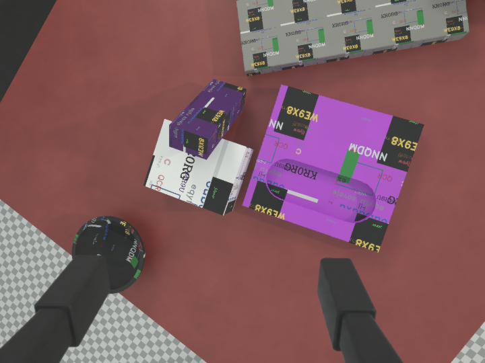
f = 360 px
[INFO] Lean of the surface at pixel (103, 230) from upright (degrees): 47
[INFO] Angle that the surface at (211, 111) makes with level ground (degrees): 50
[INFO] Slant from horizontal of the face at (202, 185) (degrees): 0
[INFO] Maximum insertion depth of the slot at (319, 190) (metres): 0.01
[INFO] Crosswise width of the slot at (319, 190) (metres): 0.05
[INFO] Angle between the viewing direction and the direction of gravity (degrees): 11
